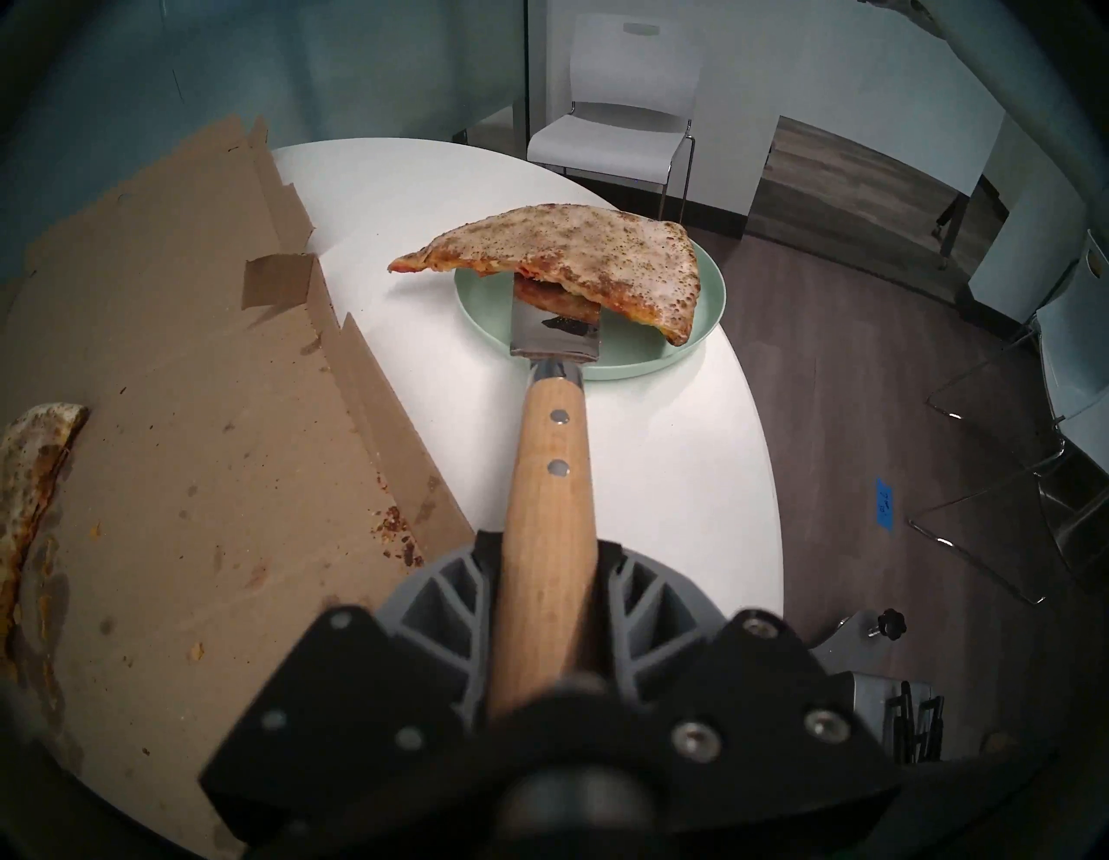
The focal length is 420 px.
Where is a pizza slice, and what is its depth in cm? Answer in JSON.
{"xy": [600, 252], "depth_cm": 23.4}
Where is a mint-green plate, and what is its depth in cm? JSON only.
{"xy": [659, 360], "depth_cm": 24.1}
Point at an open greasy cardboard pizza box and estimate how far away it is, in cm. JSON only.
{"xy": [179, 360], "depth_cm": 25.9}
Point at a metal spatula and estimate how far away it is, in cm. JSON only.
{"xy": [549, 511], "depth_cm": 11.9}
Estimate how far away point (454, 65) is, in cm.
114.4
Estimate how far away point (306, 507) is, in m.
0.200
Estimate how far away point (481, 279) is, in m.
0.303
